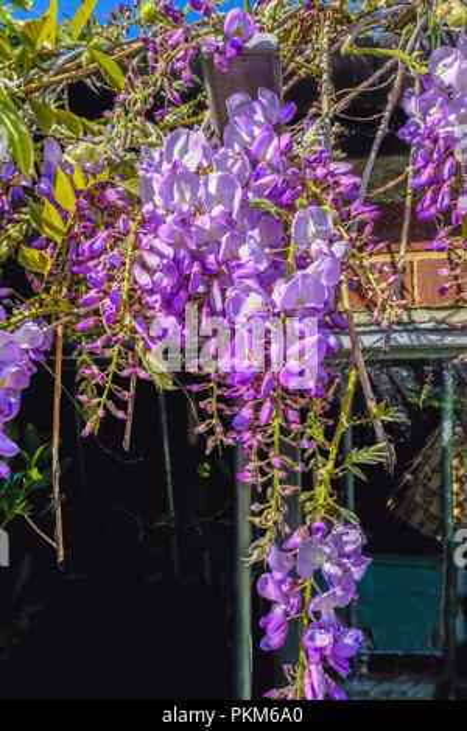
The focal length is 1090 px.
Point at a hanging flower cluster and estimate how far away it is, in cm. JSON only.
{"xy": [315, 605], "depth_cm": 111.2}
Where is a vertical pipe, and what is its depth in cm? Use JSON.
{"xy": [220, 89], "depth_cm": 115.8}
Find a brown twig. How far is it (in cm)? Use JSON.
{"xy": [55, 450], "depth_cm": 114.4}
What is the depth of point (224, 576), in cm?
170.8
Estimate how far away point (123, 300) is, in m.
1.08
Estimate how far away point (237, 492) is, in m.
1.69
